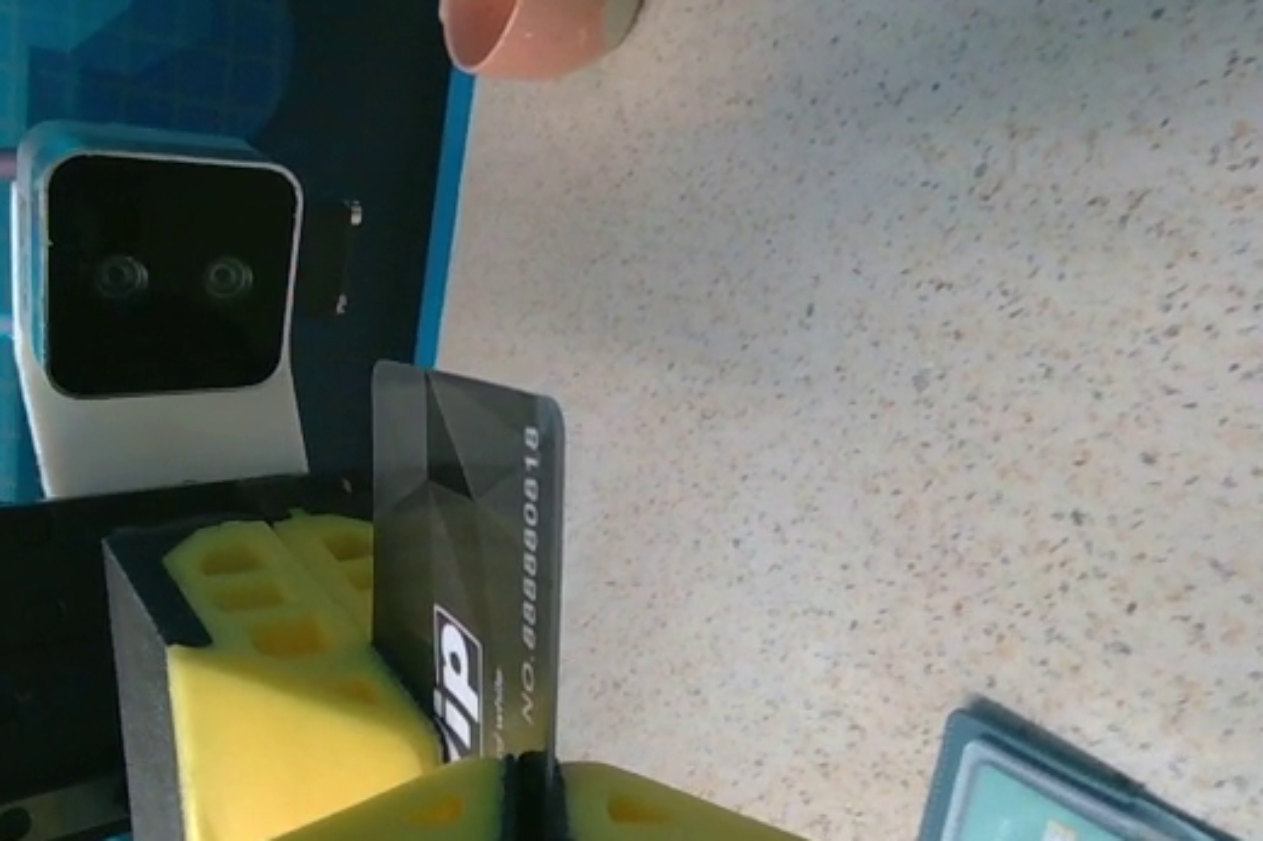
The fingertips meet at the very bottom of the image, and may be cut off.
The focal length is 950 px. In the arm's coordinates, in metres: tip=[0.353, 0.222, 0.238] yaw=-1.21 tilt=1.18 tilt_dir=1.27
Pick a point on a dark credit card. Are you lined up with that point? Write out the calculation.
Dark credit card: at (469, 556)
Going straight down, the gripper lands: right of the picture
Error right in the picture ≈ -0.006 m
Error up in the picture ≈ 0.025 m
Picture right, in the arm's axes = (cos(yaw), sin(yaw)) = (cos(-1.21), sin(-1.21)) = (0.353, -0.936)
Picture up, in the arm's axes = (-sin(yaw), cos(yaw)) = (0.936, 0.353)
Move = error right × picture right + error up × picture up = -0.006 × (0.353, -0.936) + 0.025 × (0.936, 0.353) = (0.021, 0.014) m
Target = tip + move = (0.353, 0.222) + (0.021, 0.014) = (0.374, 0.236) m
Length of the move = √(0.021² + 0.014²) = 0.025 m
Lined up (within 0.02 m)? 0.025 ≥ 0.02, so no
